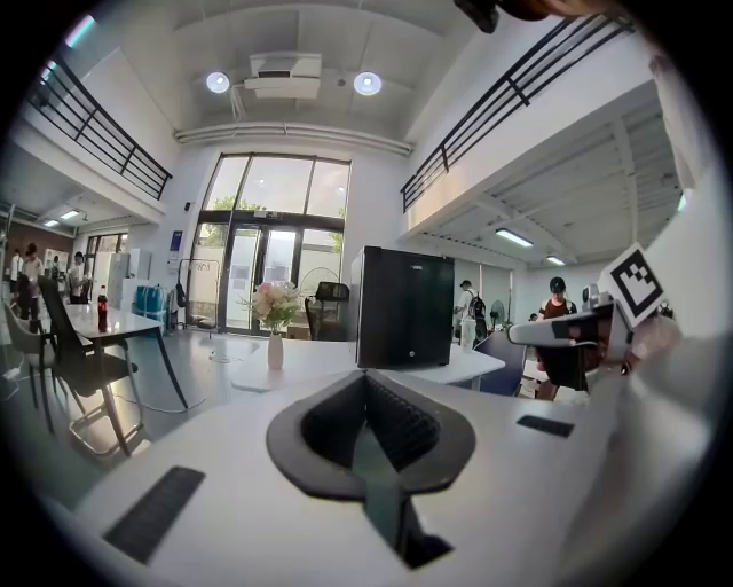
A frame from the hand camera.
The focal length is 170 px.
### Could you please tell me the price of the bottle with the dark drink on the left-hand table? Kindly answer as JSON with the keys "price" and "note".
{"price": null, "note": "The price can't be told from the photo."}

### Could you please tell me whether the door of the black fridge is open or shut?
The door of the black fridge is shut.

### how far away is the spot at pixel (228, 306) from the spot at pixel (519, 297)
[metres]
8.87 m

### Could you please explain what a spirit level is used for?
A spirit level is used to check whether a surface is perfectly horizontal or vertical.

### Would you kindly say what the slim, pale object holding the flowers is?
A vase

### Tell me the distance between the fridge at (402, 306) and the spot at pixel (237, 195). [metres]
4.58 m

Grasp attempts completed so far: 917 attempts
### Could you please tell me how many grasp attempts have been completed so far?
So far, 917 grasp attempts have been completed.

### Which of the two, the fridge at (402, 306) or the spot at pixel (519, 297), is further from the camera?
the spot at pixel (519, 297)

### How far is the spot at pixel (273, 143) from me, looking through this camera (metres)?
3.20 m

